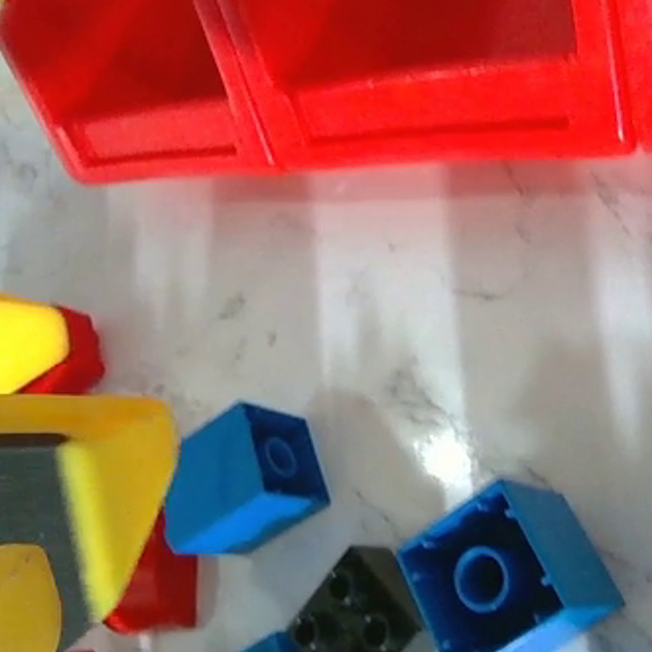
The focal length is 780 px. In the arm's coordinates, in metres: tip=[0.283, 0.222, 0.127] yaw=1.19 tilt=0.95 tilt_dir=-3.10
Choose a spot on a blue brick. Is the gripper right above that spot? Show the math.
Blue brick: pixel (509, 580)
Going straight down, the gripper lands at: (648, 606)
Gap right in the picture ≈ -0.026 m
Gap up in the picture ≈ 0.006 m
Picture right, in the arm's axes = (cos(yaw), sin(yaw)) = (cos(1.19), sin(1.19)) = (0.372, 0.928)
Picture up, in the arm's axes = (-sin(yaw), cos(yaw)) = (-0.928, 0.372)
Move = gap right × picture right + gap up × picture up = -0.026 × (0.372, 0.928) + 0.006 × (-0.928, 0.372) = (-0.015, -0.022) m
New position = tip + move = (0.283, 0.222) + (-0.015, -0.022) = (0.268, 0.200) m
Length of the move = √((-0.015)² + (-0.022)²) = 0.027 m
Lined up (within 0.02 m)? 0.027 ≥ 0.02, so no
